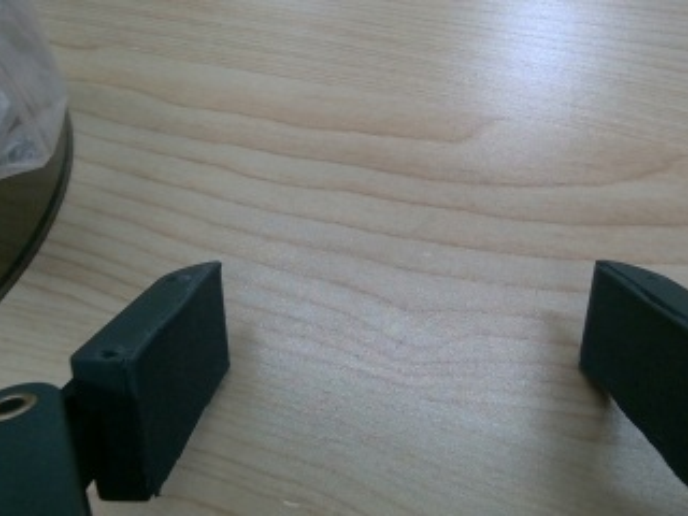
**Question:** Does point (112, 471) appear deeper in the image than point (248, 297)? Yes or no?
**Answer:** no

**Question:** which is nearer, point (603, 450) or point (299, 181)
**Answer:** point (603, 450)

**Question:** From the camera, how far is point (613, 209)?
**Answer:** 11.8 cm

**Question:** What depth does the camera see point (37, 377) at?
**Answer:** 10.6 cm

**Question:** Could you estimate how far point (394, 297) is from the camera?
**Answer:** 11.0 cm

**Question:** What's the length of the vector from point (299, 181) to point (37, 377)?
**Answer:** 7.6 cm

